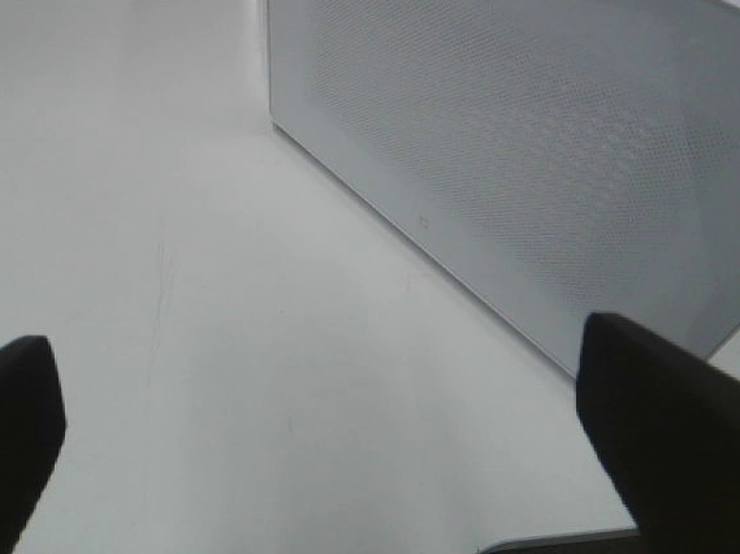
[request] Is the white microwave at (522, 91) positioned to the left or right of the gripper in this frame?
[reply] Right.
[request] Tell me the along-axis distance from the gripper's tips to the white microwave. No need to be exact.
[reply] About 227mm.
